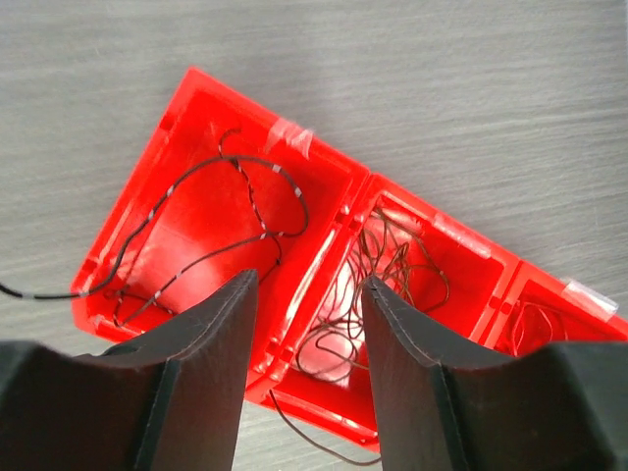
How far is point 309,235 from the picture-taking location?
0.269 m

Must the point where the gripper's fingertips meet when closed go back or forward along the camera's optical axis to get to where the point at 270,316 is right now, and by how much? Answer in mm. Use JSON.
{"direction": "forward", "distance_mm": 96}

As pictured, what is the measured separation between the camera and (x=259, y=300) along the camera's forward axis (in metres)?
0.297

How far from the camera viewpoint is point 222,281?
0.985 feet

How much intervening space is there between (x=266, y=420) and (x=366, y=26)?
33.3 centimetres

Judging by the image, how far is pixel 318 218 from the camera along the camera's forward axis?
26.6 cm

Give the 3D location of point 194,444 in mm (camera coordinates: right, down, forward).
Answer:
(-24, 42, 76)

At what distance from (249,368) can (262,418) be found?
4.26 inches

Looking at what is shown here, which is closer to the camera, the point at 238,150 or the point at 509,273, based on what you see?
the point at 509,273

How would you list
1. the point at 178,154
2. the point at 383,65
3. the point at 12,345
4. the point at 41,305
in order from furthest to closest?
the point at 383,65
the point at 41,305
the point at 178,154
the point at 12,345

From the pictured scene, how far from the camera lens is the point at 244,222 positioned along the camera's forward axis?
0.300m

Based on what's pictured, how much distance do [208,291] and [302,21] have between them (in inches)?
8.84

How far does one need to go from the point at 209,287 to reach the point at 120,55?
18.2cm

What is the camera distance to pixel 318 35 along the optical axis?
303 millimetres

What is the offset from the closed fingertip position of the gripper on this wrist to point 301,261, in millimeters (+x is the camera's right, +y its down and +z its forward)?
(-6, -1, 100)

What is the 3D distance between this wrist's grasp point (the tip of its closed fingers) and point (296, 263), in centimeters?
11.2

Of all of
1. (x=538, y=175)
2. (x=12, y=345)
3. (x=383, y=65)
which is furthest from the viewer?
(x=538, y=175)

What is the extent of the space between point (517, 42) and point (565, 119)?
3.27 inches

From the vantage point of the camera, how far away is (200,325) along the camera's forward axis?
91 mm

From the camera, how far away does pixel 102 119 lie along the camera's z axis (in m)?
0.277

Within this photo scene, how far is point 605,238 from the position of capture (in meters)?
0.367

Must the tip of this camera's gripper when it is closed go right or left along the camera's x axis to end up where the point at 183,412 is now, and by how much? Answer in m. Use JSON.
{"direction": "left", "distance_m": 0.020}

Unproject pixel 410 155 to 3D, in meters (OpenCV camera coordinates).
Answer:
(0.080, -0.067, 0.323)

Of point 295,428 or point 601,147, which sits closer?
point 295,428

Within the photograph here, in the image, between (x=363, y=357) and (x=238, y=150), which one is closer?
(x=238, y=150)

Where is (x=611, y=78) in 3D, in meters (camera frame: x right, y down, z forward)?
(0.278, -0.146, 0.357)

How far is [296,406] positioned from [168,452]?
0.724 ft
